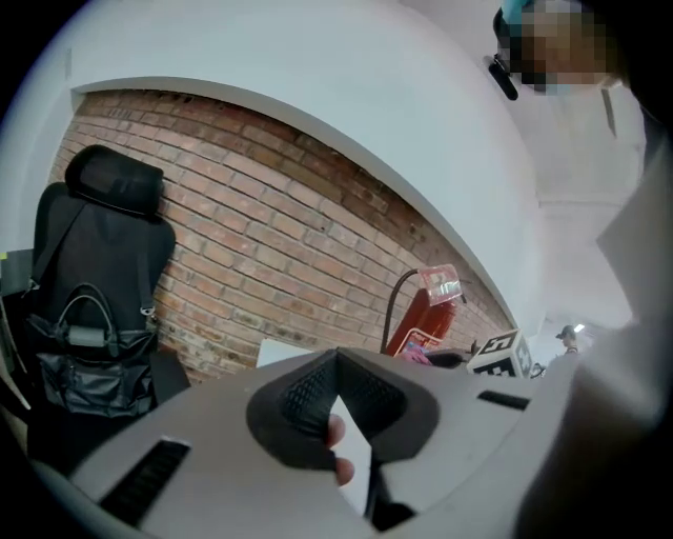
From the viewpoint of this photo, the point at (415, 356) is 26 cm away.
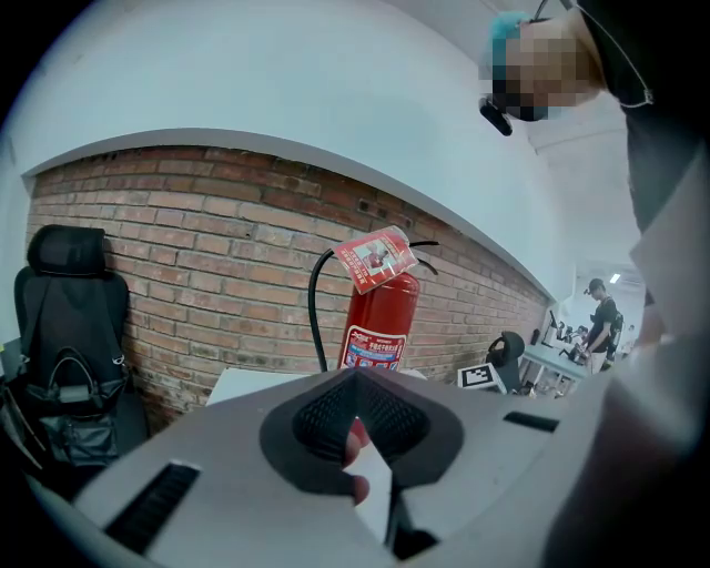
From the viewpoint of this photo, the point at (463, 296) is 80 cm away.
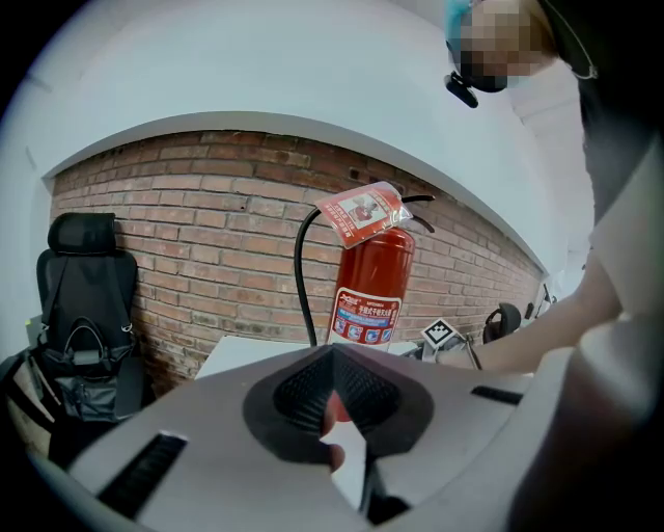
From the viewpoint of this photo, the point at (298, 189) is 47 cm away.
